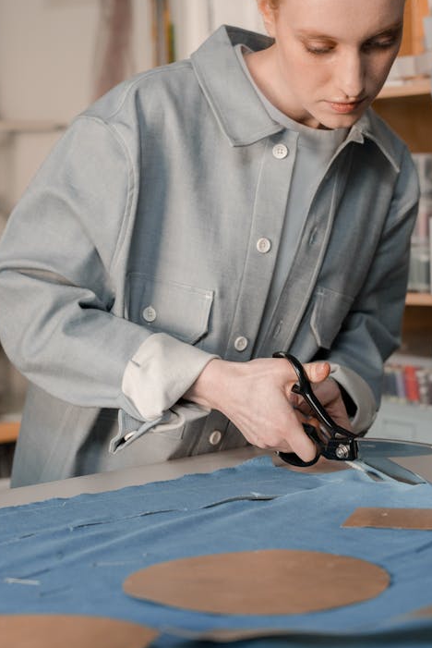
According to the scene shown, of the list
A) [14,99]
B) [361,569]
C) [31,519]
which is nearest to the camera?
[361,569]

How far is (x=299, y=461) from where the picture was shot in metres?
1.21

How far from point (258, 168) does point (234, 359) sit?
0.22 m

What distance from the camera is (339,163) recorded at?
4.64 feet

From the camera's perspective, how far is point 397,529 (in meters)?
0.96

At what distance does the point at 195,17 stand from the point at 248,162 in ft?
7.77

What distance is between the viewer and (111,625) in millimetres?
712

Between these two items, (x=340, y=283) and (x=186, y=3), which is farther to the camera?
(x=186, y=3)

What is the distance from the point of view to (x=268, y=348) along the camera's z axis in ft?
4.67

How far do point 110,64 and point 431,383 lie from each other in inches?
81.5

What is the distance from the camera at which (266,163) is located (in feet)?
4.49

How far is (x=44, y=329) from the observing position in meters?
1.26

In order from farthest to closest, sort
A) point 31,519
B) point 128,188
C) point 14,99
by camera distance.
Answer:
1. point 14,99
2. point 128,188
3. point 31,519

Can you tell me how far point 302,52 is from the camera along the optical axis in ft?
4.07

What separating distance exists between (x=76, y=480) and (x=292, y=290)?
0.37 m

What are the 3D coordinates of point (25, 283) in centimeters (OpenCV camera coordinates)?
(-20, -4, 128)

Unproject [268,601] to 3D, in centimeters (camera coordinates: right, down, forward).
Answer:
(3, 17, 77)

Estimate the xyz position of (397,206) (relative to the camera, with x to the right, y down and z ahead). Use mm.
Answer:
(227, -147, 1510)

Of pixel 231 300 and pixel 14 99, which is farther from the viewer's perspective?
pixel 14 99

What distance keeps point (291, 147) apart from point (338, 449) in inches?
14.8

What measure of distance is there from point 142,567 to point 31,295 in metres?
0.48

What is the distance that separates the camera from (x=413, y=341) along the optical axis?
2640mm
